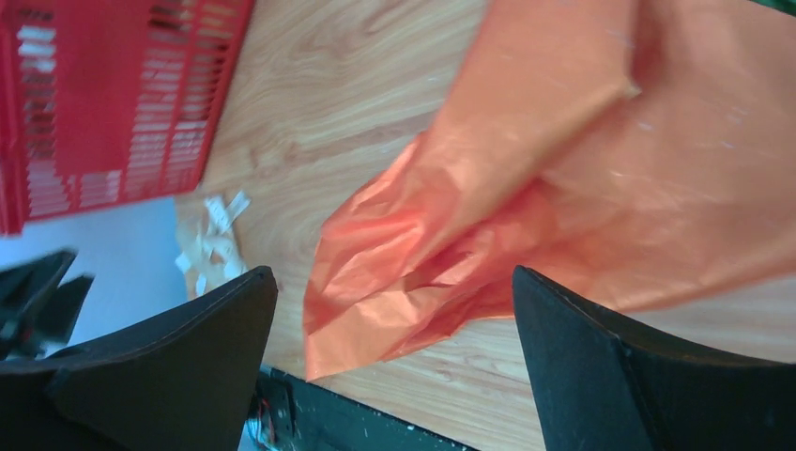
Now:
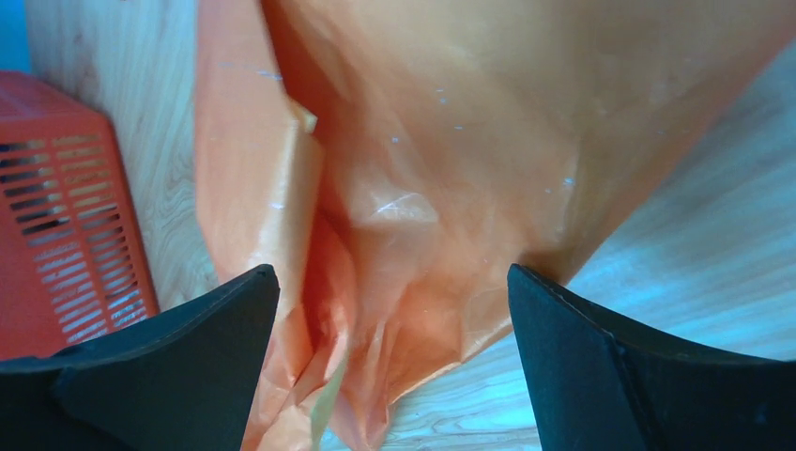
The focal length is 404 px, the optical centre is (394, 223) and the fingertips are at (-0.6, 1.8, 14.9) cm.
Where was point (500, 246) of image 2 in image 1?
[667, 249]
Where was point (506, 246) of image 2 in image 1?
[672, 251]
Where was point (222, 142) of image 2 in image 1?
[517, 64]
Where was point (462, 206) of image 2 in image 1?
[656, 204]
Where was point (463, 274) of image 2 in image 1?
[610, 254]
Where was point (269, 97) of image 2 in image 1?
[607, 55]
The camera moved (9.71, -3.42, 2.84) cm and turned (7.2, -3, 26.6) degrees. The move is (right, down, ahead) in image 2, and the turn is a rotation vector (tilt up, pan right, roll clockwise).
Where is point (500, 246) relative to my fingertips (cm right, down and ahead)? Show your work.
In image 1: (667, 249)
Lens distortion: small
Without the rotation = (667, 249) rotated by (-7.2, 3, -26.6) degrees = (691, 165)
Disparity in x = 691 - 500 = 191 px
Pixels from centre = 691 - 394 = 297 px
Depth = (focal length · move right - pixels from centre · move ahead) / disparity = (404 · 9.71 - 297 · 2.84) / 191 = (3922.84 - 843.48) / 191 = 3079.36 / 191 = 16.1 cm
Right of the camera = (x - centre x) · depth / focal length = (500 - 394) · 16.1 / 404 = 4.2 cm
Down from the camera = (y - centre y) · depth / focal length = (246 - 223) · 16.1 / 404 = 0.9 cm
From the fingertips = (right, down, depth) - fingertips = (4.2, 0.9, 16.1) - (-0.6, 1.8, 14.9) = (4.8, -0.9, 1.2) cm
If I closed now, would that point be between the fingertips? maybe
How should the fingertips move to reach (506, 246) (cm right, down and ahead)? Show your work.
In image 1: (672, 251)
Lens distortion: small
Without the rotation = (672, 251) rotated by (-7.2, 3, -26.6) degrees = (697, 165)
Disparity in x = 697 - 506 = 191 px
Pixels from centre = 697 - 394 = 303 px
Depth = (focal length · move right - pixels from centre · move ahead) / disparity = (404 · 9.71 - 303 · 2.84) / 191 = (3922.84 - 860.52) / 191 = 3062.32 / 191 = 16.0 cm
Right of the camera = (x - centre x) · depth / focal length = (506 - 394) · 16.0 / 404 = 4.4 cm
Down from the camera = (y - centre y) · depth / focal length = (246 - 223) · 16.0 / 404 = 0.9 cm
From the fingertips = (right, down, depth) - fingertips = (4.4, 0.9, 16.0) - (-0.6, 1.8, 14.9) = (5.0, -0.9, 1.1) cm
If I closed now, would that point be between the fingertips? no
